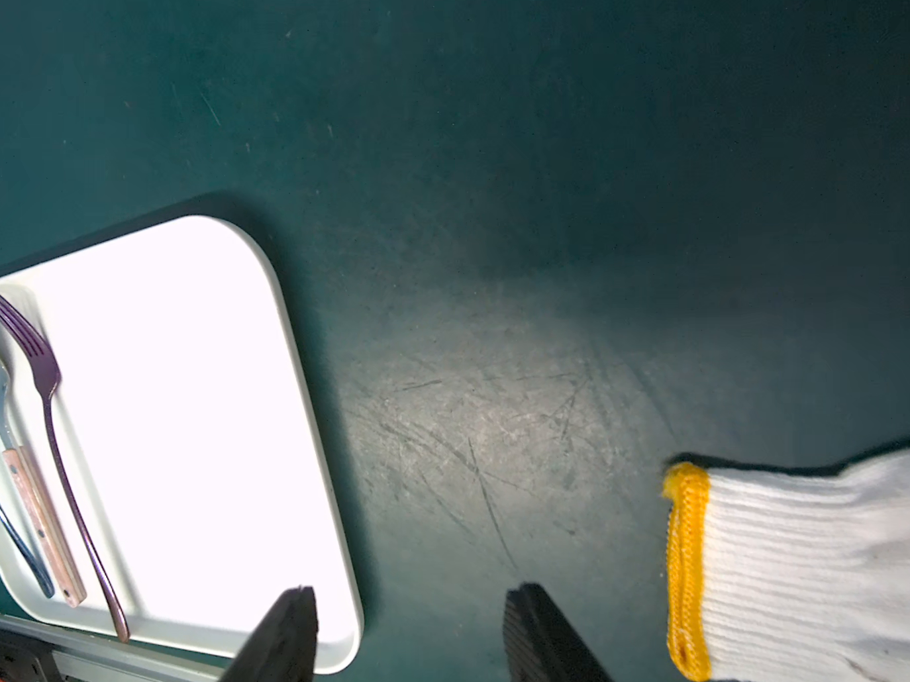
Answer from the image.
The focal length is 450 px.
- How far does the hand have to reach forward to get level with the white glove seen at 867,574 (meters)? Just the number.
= 0.040
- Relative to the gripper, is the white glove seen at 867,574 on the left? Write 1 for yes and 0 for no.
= 0
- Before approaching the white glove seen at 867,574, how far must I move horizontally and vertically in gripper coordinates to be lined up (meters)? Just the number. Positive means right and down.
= 0.143, 0.027
